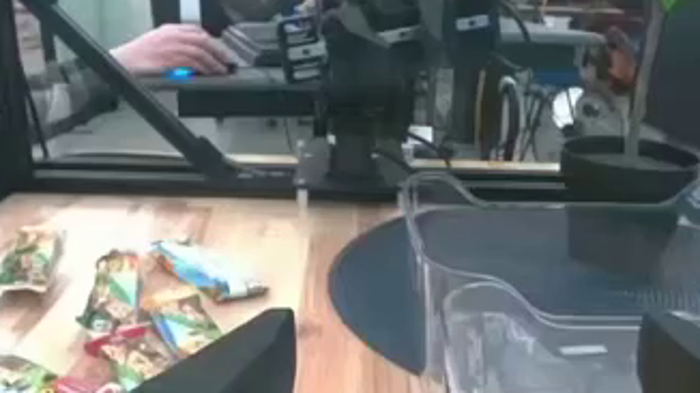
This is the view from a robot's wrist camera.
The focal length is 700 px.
Pixel x=469, y=48 is how far from the camera? Answer in inches. Format: JSON
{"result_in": 23.3}
At what distance from the camera does pixel x=175, y=263 appear? Answer in inches. Format: JSON
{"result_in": 22.8}
Measured from the camera, is pixel x=419, y=185 farther than pixel x=677, y=56? Format: JSON
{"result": false}
